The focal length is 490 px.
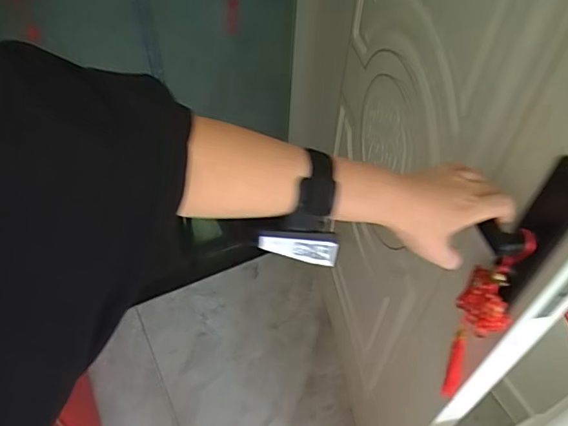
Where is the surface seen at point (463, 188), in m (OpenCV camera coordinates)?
(0.165, -0.022, 0.453)

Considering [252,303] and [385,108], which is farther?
[252,303]

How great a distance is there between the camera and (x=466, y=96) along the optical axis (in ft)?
1.886

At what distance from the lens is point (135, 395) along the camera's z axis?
126.9 cm

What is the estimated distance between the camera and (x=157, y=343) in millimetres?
1366

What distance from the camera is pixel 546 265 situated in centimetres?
45.0

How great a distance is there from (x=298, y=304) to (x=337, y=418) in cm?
37.2

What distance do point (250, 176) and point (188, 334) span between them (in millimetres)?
1120

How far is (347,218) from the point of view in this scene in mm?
414

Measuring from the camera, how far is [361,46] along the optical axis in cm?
88.1

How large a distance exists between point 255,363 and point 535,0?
1118 millimetres

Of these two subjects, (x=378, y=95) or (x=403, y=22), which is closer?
(x=403, y=22)

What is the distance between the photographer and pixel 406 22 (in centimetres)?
63.5

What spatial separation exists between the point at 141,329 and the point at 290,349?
1.396 ft

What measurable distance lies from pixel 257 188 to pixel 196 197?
47 mm

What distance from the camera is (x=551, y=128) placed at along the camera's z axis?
508 millimetres

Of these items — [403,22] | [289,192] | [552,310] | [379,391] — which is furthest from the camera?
[379,391]

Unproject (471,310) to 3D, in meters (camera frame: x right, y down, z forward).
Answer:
(0.212, 0.110, 0.555)

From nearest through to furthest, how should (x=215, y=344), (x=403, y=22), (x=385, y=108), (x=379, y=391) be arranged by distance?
(x=403, y=22), (x=385, y=108), (x=379, y=391), (x=215, y=344)

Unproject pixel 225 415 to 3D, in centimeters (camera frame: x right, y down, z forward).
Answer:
(-14.9, 51.6, 125.0)

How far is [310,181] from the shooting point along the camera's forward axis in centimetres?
38.7

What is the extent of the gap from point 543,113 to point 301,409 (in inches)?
40.36
